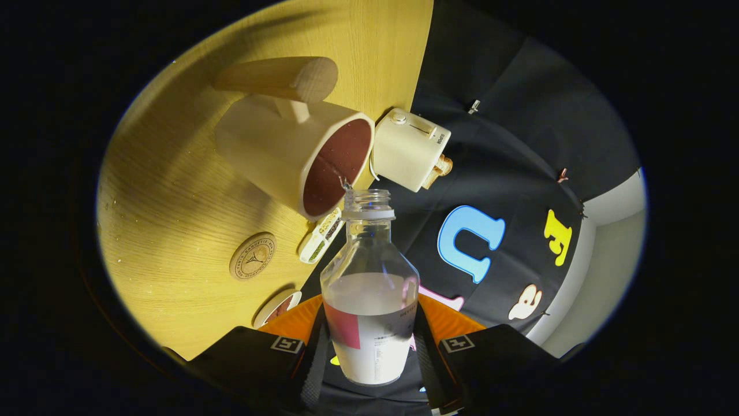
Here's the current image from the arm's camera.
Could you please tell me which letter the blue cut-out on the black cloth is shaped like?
The letter U

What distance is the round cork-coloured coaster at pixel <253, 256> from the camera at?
Maybe 8 inches.

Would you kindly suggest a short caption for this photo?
Gripper pouring at a wooden table

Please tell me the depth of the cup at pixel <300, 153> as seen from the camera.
It's roughly 3 inches from the lens.

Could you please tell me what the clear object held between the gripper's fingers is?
It is a transparent bottle with a whitish content inside.

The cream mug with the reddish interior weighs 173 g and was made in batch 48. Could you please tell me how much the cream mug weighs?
The cream mug weighs 173 g.

